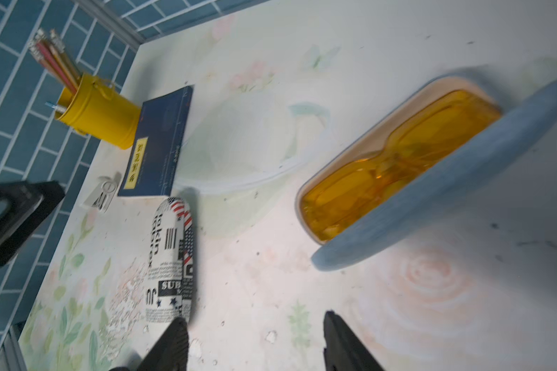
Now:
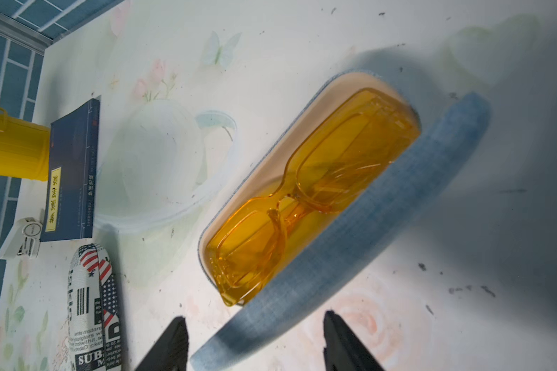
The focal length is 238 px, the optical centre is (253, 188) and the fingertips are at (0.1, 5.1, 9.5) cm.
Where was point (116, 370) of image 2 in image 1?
[188, 302]
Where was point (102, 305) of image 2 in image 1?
[184, 246]
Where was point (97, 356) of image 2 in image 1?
[177, 286]
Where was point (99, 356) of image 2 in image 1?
[179, 286]
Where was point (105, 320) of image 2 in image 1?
[184, 259]
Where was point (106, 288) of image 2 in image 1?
[187, 234]
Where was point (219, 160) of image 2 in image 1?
[310, 140]
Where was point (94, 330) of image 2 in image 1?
[177, 264]
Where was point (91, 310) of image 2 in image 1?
[176, 247]
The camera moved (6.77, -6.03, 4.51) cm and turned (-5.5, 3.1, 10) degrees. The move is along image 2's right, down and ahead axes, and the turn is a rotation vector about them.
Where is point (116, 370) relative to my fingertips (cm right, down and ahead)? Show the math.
Same point in image 1: (188, 302)
Lens distortion: small
Without the rotation = (188, 302) rotated by (5.5, -3.1, -10) degrees = (195, 287)
Parallax in y = 287 − 370 = -83 px
Pixels from centre = 287 − 188 = 99 px
Depth = (focal length × move down − pixels from centre × move ahead) / parallax = (238 × (-6.03) − 99 × 4.51) / (-83) = (-1435.14 − 446.49) / (-83) = -1881.63 / (-83) = 22.7 cm
Right of the camera ≈ -13.2 cm
Down from the camera ≈ 16.1 cm
From the fingertips = (right, down, depth) − fingertips = (-13.2, 16.1, 22.7) − (0.1, 5.1, 9.5) = (-13.3, 11.0, 13.2) cm
If I closed now, would that point be between the fingertips? no
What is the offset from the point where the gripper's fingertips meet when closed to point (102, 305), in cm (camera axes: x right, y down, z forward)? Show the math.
Same point in image 1: (184, 246)
Lens distortion: small
Without the rotation = (184, 246) rotated by (5.5, -3.1, -10) degrees = (181, 235)
Parallax in x = 181 − 102 = 79 px
Pixels from centre = 181 − 253 = -72 px
Depth = (focal length × move right − pixels from centre × move ahead) / parallax = (238 × 6.77 − (-72) × 4.51) / 79 = (1611.26 − (-324.72)) / 79 = 1935.98 / 79 = 24.5 cm
Right of the camera ≈ -15.6 cm
Down from the camera ≈ 11.3 cm
From the fingertips = (right, down, depth) − fingertips = (-15.6, 11.3, 24.5) − (0.1, 5.1, 9.5) = (-15.7, 6.2, 15.0) cm
If I closed now, would that point be between the fingertips? no
